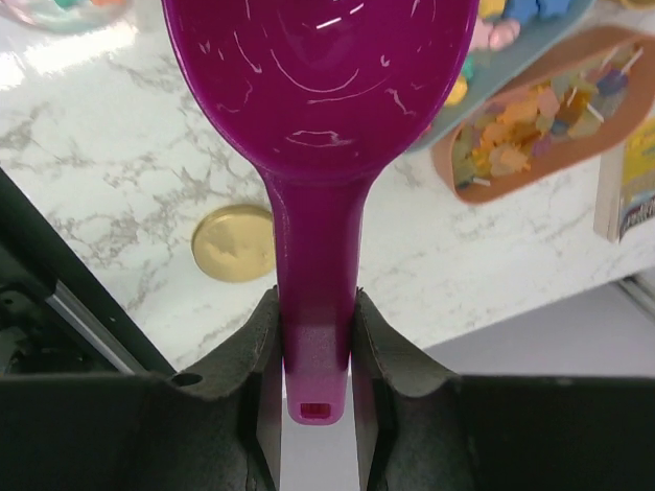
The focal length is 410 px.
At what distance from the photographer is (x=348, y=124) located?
0.087m

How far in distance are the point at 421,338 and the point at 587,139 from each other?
32.4 centimetres

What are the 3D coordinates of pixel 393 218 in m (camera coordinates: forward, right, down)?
(0.410, 0.066, -0.027)

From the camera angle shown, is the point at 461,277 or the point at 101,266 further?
the point at 461,277

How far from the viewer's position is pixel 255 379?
75 millimetres

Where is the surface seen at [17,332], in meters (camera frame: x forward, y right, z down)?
(0.362, -0.279, 0.078)

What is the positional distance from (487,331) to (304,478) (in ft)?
1.185

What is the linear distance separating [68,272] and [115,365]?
0.427 feet

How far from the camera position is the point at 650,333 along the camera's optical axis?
0.619 meters

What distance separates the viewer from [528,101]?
339 millimetres

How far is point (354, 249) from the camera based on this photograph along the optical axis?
4.22 inches

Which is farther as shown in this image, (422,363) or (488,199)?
(488,199)

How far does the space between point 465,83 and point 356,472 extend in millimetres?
505

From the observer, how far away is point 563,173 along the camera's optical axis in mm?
437

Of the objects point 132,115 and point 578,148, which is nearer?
point 132,115

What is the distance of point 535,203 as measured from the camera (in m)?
0.455

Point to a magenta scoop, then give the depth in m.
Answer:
[321,87], 0.085 m

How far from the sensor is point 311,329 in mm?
120
